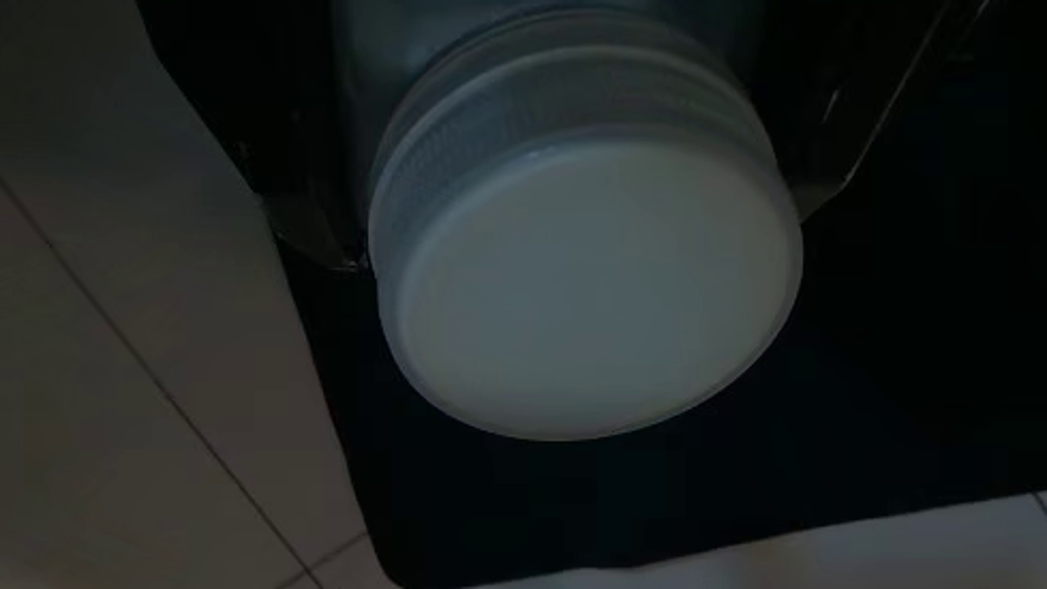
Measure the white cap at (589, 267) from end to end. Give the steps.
True size ≈ 3.5 cm
Endpoints: (542, 17), (620, 431)
Size in the image = √((620 − 542)² + (431 − 17)²) = 421 px
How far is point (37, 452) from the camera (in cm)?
83.5
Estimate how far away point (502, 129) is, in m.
0.060
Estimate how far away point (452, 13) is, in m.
0.066
